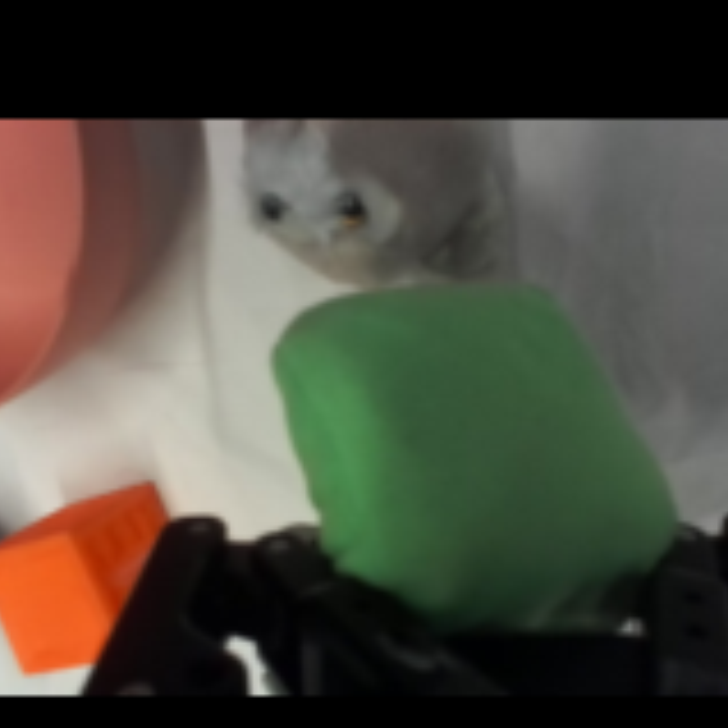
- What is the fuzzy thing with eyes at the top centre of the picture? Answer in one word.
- toy
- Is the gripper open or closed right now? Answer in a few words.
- open, fingers wide apart
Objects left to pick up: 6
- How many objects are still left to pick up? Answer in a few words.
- 6 objects
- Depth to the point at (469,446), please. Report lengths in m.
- It's roughly 0.104 metres from the lens.
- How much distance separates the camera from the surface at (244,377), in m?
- Depth: 0.225 metres.
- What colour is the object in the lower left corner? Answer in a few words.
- bright orange
